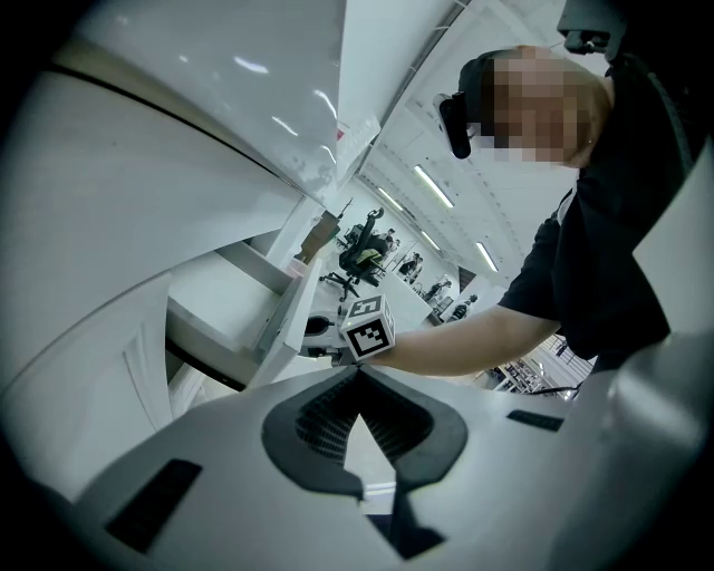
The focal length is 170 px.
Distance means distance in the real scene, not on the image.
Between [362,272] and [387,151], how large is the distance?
11.726 feet

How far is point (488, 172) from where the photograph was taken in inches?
79.29

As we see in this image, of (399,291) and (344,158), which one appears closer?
(344,158)

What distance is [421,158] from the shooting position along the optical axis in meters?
3.02

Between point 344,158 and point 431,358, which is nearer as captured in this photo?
point 431,358

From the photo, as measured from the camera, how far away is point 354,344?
0.25 metres

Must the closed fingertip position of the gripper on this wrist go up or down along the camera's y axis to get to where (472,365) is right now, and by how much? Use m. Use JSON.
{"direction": "down", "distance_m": 0.089}

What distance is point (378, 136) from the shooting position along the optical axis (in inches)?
115.14

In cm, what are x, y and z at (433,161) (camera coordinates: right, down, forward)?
(153.7, -249.1, 279.8)

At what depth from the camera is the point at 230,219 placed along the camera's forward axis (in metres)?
0.14

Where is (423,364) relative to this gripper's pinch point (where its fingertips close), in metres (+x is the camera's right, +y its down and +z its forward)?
(0.105, 0.084, 0.153)

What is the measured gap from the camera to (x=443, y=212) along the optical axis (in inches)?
171.64

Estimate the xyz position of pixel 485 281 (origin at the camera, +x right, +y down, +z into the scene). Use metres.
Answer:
(4.376, -0.092, 4.949)

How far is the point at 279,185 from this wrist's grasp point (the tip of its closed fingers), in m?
0.24

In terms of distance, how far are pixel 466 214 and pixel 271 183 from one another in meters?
4.76

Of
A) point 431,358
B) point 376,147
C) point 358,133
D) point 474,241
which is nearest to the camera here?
point 431,358

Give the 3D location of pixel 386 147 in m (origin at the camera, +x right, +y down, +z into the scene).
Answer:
(0.728, -3.392, 3.490)

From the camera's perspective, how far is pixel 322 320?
310 mm

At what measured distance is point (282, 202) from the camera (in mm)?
256

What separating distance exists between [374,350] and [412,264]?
5.02 m

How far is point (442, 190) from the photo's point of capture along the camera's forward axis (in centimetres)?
311.6

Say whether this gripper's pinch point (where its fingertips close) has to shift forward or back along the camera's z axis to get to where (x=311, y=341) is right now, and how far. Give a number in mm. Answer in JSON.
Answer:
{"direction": "forward", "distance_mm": 159}

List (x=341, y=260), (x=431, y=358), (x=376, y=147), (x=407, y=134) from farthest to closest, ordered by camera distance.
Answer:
(x=376, y=147), (x=407, y=134), (x=341, y=260), (x=431, y=358)

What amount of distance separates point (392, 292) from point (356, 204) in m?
3.44

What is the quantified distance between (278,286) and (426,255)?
552.7cm

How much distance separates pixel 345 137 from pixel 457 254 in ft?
20.26

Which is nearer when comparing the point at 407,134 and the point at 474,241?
the point at 407,134
